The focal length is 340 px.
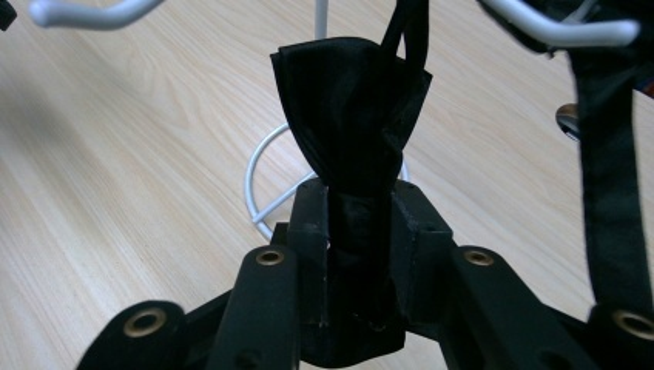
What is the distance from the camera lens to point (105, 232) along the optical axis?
0.841 ft

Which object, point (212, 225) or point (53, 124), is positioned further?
point (53, 124)

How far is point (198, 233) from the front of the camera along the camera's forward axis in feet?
0.845

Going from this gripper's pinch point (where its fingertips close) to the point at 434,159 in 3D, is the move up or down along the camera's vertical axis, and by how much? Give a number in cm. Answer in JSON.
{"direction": "up", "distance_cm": 2.8}

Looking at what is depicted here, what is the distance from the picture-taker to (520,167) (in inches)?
11.48

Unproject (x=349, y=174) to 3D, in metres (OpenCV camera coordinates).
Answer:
(0.006, -0.003, 0.091)

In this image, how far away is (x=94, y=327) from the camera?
0.740ft

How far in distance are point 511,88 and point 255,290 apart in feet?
1.169

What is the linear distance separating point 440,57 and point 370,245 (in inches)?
12.49

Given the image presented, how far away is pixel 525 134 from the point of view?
0.308 metres

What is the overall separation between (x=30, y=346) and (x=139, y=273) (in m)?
0.076

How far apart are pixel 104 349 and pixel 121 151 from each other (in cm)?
28.3

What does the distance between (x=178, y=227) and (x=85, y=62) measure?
21.7 centimetres

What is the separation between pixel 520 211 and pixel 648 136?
163 mm

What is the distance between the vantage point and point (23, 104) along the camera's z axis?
31.1 centimetres

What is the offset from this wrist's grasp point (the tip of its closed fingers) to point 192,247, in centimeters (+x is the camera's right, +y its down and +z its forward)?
(-11.0, 4.1, 14.0)

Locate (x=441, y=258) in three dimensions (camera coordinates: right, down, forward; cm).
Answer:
(2.6, 1.7, 7.5)

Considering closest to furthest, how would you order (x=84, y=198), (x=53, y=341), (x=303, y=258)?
(x=303, y=258) → (x=53, y=341) → (x=84, y=198)

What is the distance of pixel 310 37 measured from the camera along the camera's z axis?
360mm

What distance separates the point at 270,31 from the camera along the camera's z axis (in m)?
0.363

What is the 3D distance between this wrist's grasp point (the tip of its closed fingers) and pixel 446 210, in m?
0.182

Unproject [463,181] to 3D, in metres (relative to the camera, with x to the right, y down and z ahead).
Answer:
(0.116, -0.003, 0.284)

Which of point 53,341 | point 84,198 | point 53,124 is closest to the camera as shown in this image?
point 53,341

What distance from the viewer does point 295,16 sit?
376 millimetres

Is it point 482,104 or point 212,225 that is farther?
point 482,104

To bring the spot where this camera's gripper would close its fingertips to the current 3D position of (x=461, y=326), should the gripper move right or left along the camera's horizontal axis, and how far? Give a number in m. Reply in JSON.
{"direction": "right", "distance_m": 0.017}

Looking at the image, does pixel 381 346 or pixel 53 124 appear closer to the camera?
pixel 381 346
